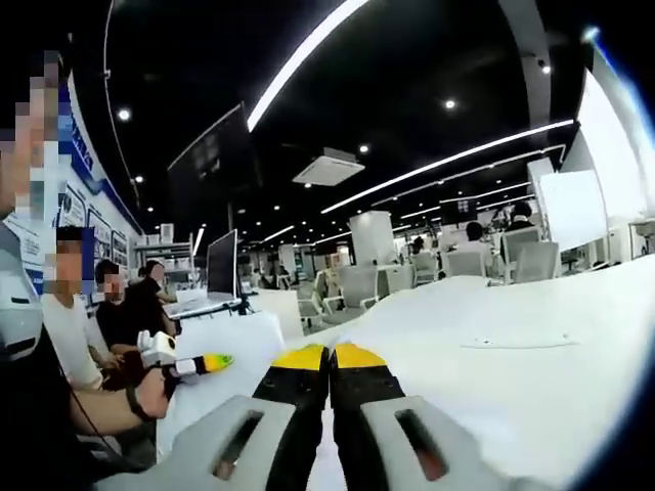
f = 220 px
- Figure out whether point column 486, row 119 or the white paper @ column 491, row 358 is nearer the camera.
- the white paper @ column 491, row 358
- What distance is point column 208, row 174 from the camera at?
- 74.8 cm
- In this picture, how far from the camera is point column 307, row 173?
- 341.7 cm
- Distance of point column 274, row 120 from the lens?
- 244.7 cm
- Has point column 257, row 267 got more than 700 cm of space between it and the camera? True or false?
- false
